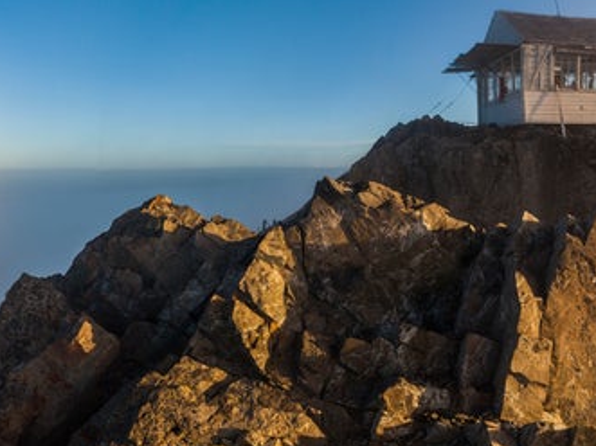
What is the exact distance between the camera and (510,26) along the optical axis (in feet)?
130

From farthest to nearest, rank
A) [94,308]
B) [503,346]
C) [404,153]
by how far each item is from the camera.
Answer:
[404,153] → [94,308] → [503,346]

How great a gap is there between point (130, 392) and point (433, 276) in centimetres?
881

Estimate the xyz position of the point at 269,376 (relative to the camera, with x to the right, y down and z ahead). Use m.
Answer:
(-0.71, 3.64, 13.62)

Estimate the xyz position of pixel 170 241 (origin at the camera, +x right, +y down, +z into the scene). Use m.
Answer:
(-4.20, 0.60, 18.30)

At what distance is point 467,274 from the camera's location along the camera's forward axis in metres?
16.4

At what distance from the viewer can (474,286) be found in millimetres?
15653

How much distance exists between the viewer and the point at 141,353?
580 inches

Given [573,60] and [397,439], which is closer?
[397,439]

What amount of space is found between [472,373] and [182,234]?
994 centimetres

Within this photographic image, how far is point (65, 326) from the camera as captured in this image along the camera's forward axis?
1503 centimetres

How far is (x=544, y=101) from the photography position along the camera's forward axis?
38616mm

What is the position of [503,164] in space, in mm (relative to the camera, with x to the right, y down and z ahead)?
(13027, -3775, 36303)

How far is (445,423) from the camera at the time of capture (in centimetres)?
1235

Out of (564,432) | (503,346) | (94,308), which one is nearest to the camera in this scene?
(564,432)

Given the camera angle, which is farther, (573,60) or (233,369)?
(573,60)

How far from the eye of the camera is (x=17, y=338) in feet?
49.5

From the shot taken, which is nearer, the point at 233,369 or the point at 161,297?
the point at 233,369

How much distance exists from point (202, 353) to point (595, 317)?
9.90 meters

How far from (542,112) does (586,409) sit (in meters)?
29.6

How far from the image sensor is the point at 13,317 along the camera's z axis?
50.5ft

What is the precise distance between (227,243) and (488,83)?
32.7 meters

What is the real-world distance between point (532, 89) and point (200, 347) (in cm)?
3289
